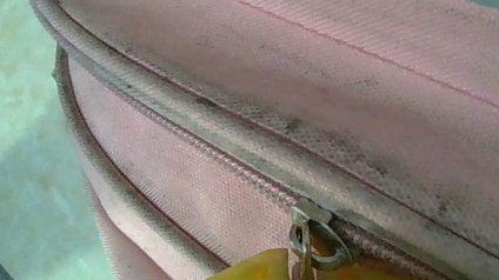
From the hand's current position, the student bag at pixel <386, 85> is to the right.
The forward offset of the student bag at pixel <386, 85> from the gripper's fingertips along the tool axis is 0.5in.
